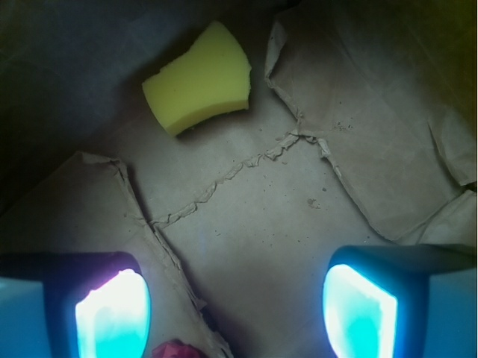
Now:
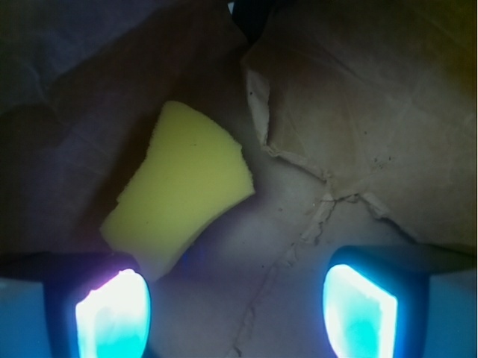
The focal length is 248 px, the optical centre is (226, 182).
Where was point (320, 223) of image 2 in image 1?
[283, 148]
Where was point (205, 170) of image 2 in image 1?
[222, 73]
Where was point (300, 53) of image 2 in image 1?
[320, 29]
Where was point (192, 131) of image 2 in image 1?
[223, 45]
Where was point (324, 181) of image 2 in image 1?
[296, 120]
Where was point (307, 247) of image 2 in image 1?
[267, 160]
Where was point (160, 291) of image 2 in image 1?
[158, 152]
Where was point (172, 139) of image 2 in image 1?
[209, 45]
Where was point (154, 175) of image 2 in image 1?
[189, 63]
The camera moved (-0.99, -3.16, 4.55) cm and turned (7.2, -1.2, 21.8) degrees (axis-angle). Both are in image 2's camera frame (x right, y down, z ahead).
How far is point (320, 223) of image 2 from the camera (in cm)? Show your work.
In image 1: (283, 148)
Lens distortion: small
Without the rotation = (283, 148) rotated by (-7.2, 1.2, -21.8) degrees = (277, 159)
Disparity in y = 159 - 223 = -64 px
Pixels from centre = 159 - 182 = -23 px
Depth = (focal length * move down - pixels from centre * move ahead) / disparity = (248 * (-3.16) - (-23) * 4.55) / (-64) = (-783.68 - (-104.65)) / (-64) = -679.03 / (-64) = 10.6 cm
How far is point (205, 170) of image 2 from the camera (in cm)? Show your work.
In image 1: (222, 73)
Lens distortion: small
Without the rotation = (222, 73) rotated by (-7.2, 1.2, -21.8) degrees = (194, 116)
Disparity in y = 116 - 170 = -54 px
Pixels from centre = 116 - 182 = -66 px
Depth = (focal length * move down - pixels from centre * move ahead) / disparity = (248 * (-3.16) - (-66) * 4.55) / (-54) = (-783.68 - (-300.3)) / (-54) = -483.38 / (-54) = 9.0 cm
